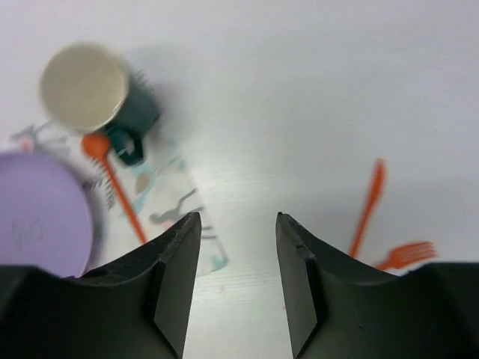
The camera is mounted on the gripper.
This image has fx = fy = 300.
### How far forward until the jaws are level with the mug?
Around 0.148 m

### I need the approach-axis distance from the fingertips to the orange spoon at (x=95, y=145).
Around 0.182 m

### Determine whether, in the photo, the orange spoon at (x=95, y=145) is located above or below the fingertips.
Above

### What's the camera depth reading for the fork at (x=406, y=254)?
Around 0.334 m

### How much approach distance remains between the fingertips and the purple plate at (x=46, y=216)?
Around 0.120 m

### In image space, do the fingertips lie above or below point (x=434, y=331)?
Above

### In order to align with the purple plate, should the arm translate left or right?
Left

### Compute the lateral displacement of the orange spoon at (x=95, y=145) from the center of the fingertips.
0.174 m to the left

